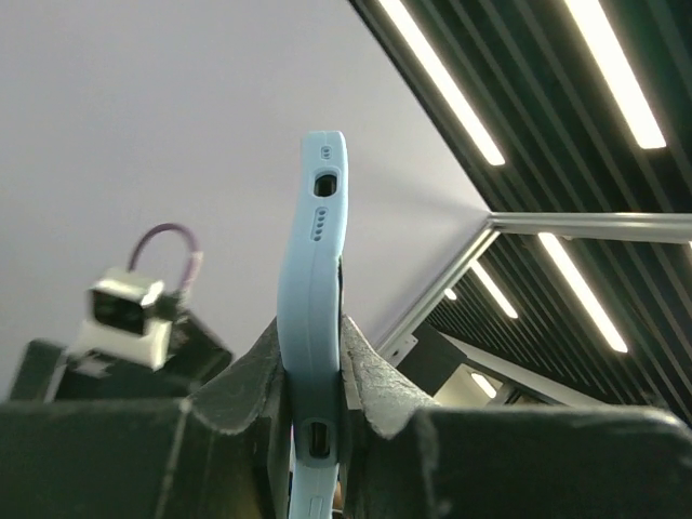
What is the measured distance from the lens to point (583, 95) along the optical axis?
2153 mm

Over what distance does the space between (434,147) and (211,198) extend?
0.450m

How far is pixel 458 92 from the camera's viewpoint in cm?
274.5

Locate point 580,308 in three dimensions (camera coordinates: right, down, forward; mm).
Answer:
(1755, 370, 3568)

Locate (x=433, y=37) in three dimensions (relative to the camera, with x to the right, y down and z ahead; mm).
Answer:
(473, -1218, 2576)

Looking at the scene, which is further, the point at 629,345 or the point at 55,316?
the point at 629,345

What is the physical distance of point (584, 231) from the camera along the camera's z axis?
2.743 feet

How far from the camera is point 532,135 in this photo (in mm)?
2550

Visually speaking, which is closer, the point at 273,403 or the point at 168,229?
the point at 273,403

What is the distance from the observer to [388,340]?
0.944m

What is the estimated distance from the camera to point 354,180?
2.897 feet

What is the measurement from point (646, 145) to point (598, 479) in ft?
8.075

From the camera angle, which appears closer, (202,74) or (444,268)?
(202,74)

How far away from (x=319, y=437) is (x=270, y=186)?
0.749 metres

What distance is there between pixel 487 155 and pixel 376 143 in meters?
2.287

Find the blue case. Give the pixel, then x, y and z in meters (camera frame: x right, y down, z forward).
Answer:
(314, 261), at (-0.007, 0.000, 0.099)

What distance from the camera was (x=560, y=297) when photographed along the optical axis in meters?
3.678

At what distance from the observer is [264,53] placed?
2.584 ft
